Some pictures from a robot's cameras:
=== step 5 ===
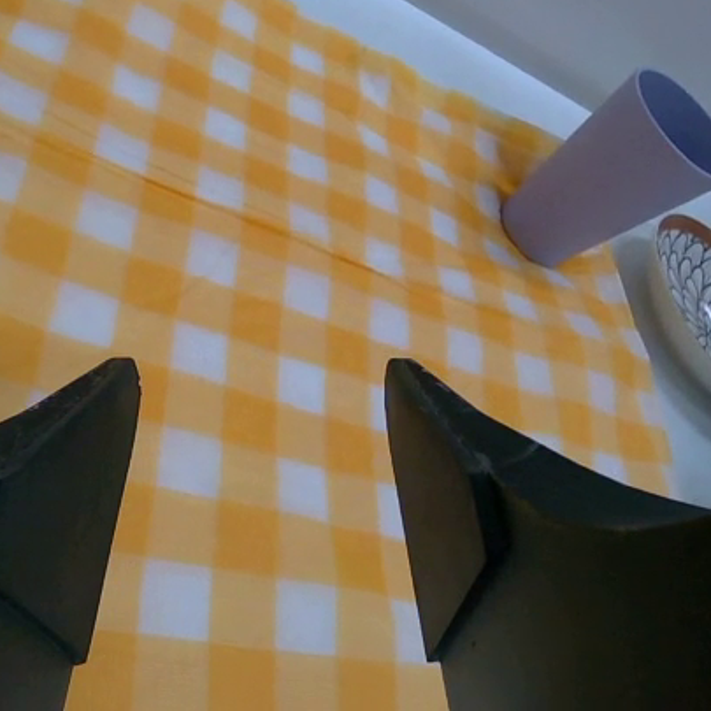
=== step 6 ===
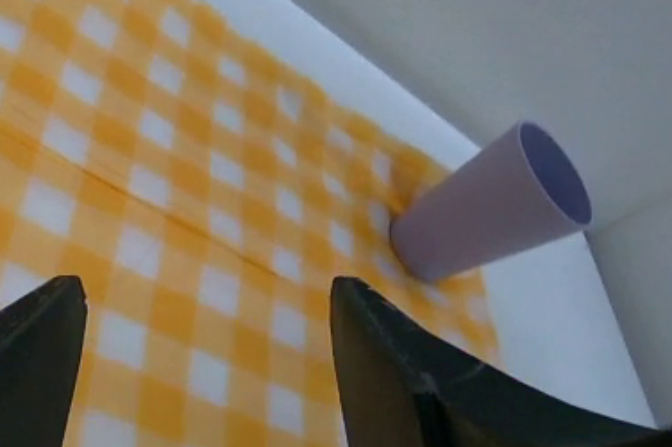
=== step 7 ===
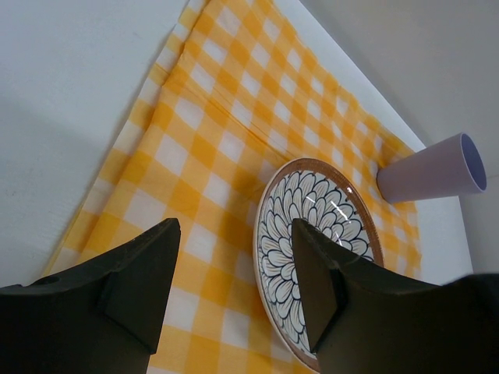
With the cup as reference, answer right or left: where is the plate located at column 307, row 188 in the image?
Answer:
Left.
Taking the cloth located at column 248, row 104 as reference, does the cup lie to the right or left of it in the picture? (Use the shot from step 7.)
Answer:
Right.
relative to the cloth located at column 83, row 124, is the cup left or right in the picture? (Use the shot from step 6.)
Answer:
Right.
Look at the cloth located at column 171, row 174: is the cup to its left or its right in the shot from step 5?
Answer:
Right.
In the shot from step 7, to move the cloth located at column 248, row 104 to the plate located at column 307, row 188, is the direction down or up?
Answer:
Down.
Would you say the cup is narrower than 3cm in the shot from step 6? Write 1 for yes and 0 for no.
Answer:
0
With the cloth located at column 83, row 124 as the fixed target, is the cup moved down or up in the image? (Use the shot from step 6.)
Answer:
Up.
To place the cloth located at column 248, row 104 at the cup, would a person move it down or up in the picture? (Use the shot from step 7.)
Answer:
Down.
